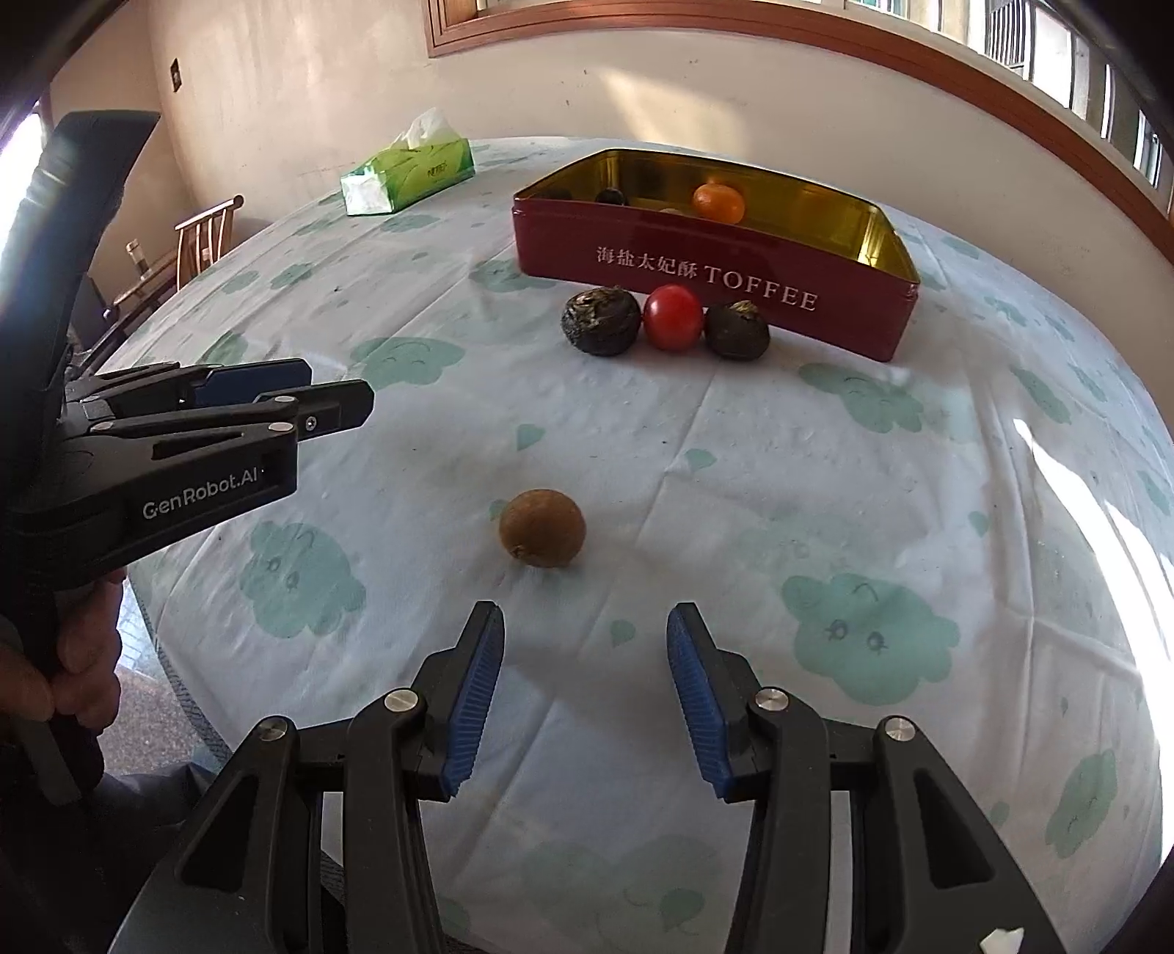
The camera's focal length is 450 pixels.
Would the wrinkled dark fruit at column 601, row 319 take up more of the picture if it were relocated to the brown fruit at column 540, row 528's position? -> yes
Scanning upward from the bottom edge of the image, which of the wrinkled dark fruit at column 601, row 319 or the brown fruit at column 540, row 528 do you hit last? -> the wrinkled dark fruit
